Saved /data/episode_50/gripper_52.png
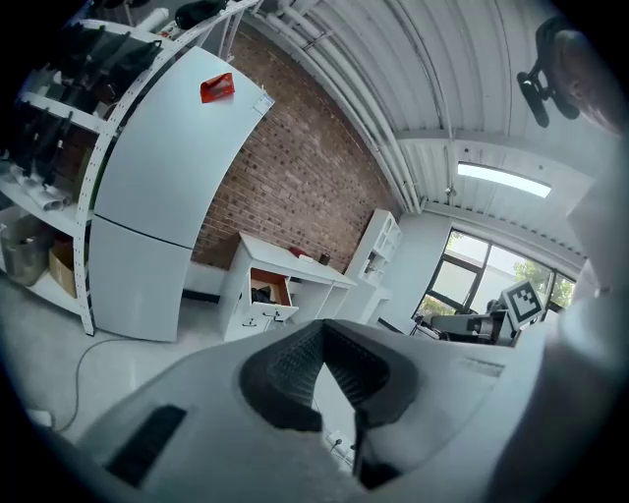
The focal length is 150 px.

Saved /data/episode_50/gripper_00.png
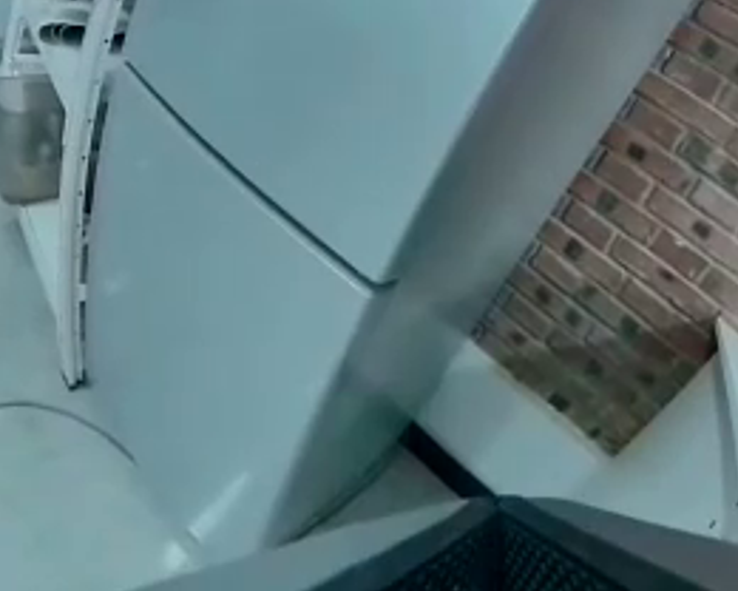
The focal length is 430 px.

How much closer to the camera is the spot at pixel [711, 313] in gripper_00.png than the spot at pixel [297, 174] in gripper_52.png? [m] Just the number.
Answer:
0.76
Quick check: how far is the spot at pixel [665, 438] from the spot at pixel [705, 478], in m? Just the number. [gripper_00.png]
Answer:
0.24
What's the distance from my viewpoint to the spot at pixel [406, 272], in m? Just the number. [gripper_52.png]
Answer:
2.88
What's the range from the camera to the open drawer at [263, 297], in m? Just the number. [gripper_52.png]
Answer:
0.87
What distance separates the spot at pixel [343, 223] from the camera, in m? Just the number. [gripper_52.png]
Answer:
2.08
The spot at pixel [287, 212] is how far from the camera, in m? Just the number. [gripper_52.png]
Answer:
1.49
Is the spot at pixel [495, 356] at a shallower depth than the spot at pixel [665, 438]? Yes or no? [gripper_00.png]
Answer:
No.
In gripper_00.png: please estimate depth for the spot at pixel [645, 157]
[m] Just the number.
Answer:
0.67
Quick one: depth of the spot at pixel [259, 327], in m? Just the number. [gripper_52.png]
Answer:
1.06
